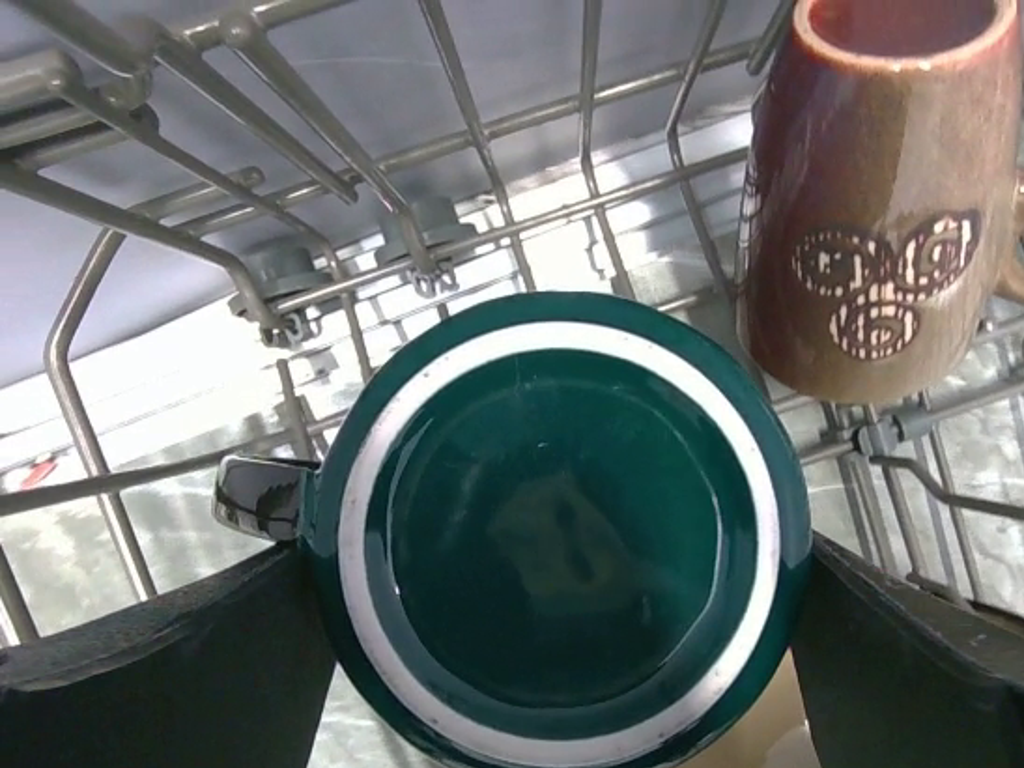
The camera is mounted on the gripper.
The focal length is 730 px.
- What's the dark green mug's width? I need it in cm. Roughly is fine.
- Around 9 centimeters.
